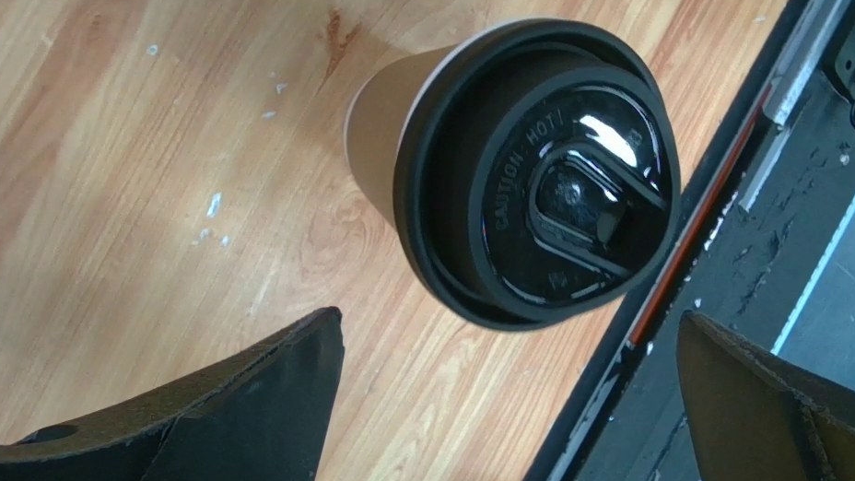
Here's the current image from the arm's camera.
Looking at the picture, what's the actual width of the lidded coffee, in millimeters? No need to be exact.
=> 80 millimetres.
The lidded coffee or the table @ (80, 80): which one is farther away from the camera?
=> The table.
